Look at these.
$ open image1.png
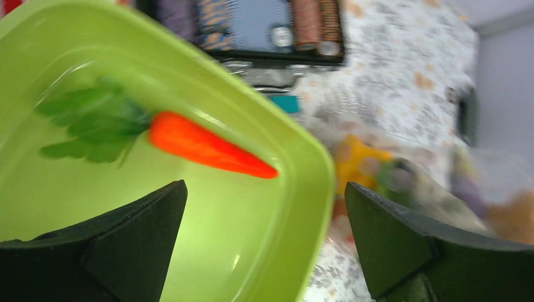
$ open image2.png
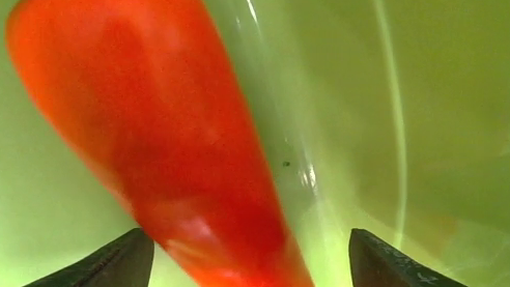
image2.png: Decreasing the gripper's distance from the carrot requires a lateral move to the left.
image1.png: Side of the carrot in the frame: left.
